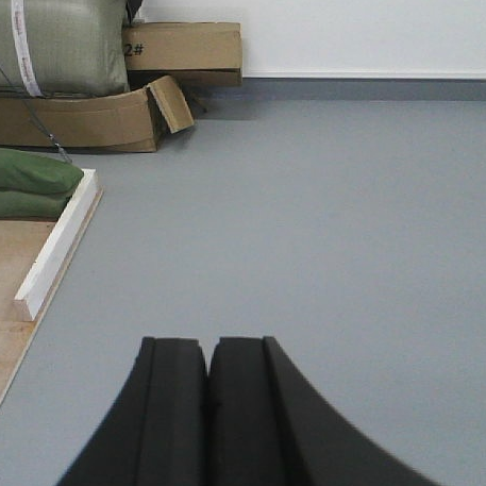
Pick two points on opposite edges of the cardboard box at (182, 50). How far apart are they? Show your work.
Real size ≈ 26.3 cm
Opposite edges: (182, 22), (182, 82)
Size in the image = 82 - 22 = 60 px
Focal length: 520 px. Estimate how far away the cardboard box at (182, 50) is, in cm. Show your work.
Distance from the camera = focal length * real size / size in the image = 520 * 26.3 / 60 = 227.9 cm
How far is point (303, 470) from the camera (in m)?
0.09
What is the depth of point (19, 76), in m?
1.92
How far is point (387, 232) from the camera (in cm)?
166.5
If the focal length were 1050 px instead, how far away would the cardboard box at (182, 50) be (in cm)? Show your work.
Distance from the camera = focal length * real size / size in the image = 1050 * 26.3 / 60 = 460.2 cm
